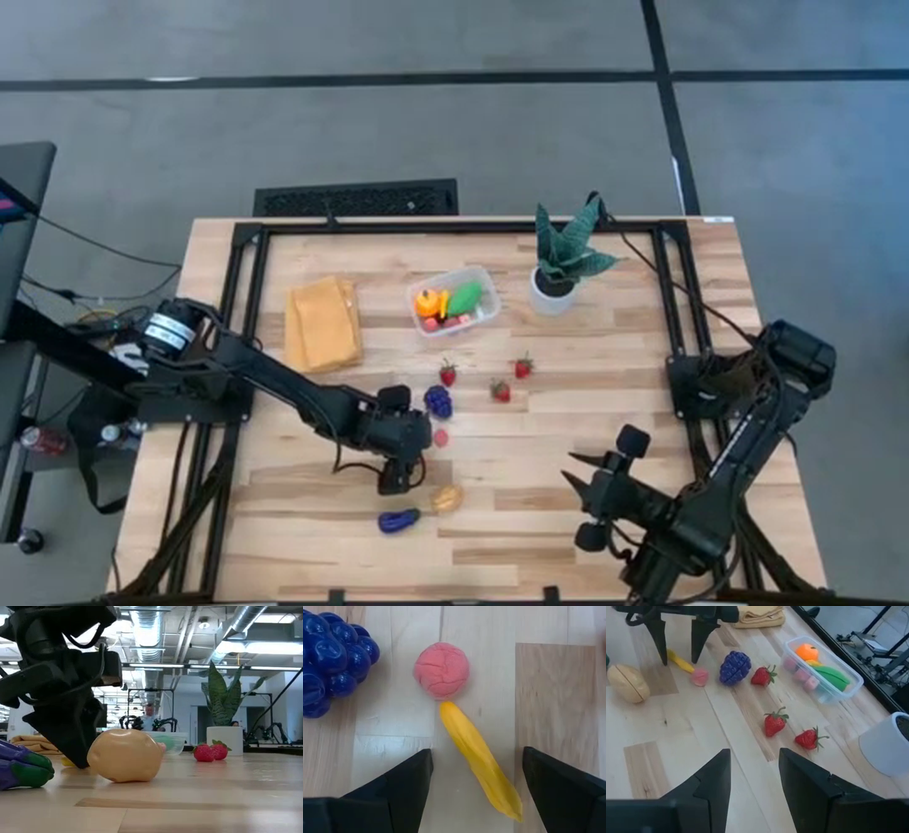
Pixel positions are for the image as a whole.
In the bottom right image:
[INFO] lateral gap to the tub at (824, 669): 17 centimeters right
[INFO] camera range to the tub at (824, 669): 43 centimeters
